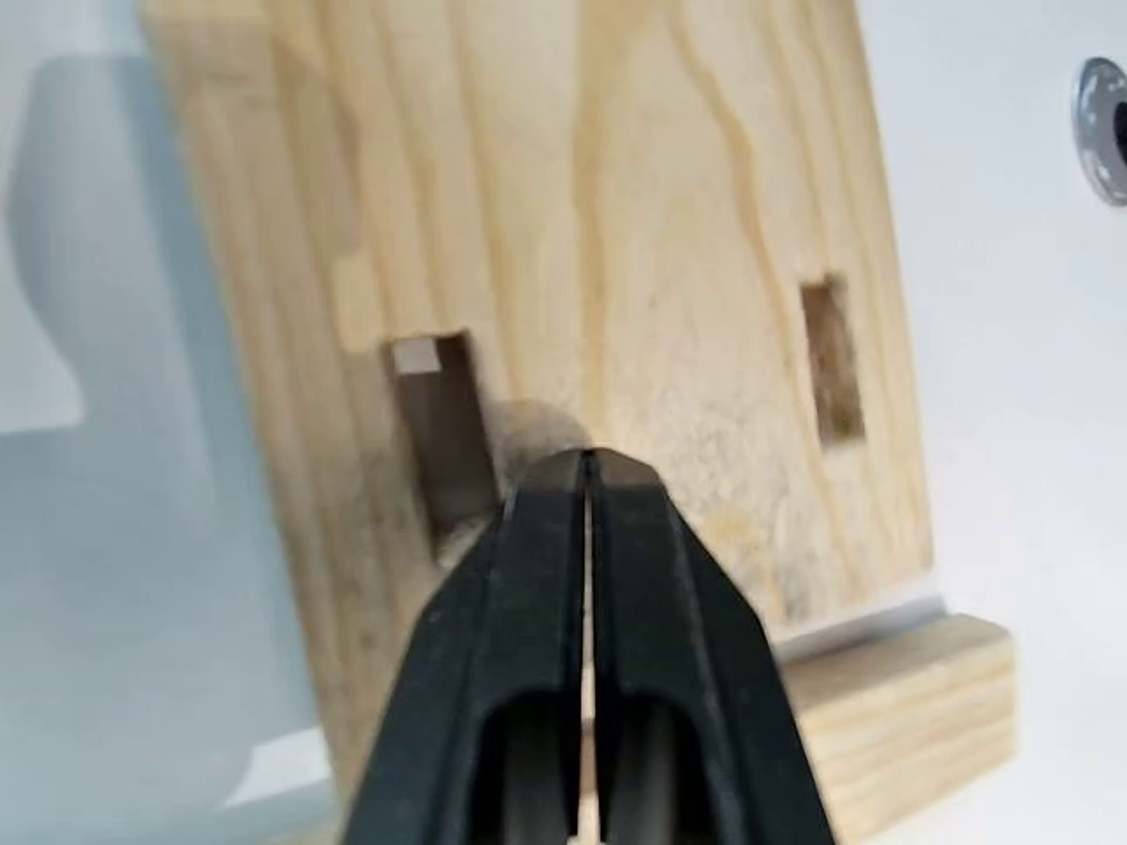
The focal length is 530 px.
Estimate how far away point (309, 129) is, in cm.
8.9
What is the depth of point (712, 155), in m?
0.109
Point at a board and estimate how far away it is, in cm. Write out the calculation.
Position in the image: (627, 192)
Opposite edges: (249, 396), (891, 233)
Apparent span = sqrt((891 - 249)^2 + (396 - 233)^2) = 662 px
Physical span: about 13.7 cm
Depth = focal length * physical span / apparent span = 530 * 13.7 / 662 = 11.0 cm
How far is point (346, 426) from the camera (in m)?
0.091
